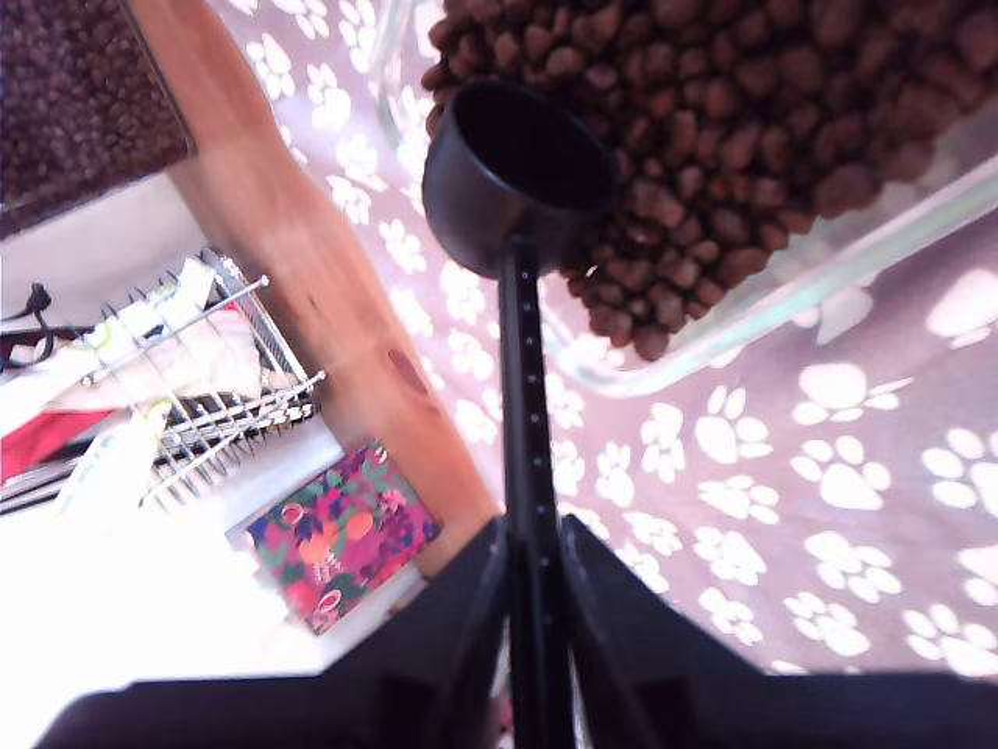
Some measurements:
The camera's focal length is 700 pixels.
How broad is the cup? Use inches. It may not be in the frame, in which case answer 'null'.

1.6 inches

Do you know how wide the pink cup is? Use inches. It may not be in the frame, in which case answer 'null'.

null

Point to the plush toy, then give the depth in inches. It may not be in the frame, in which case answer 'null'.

null

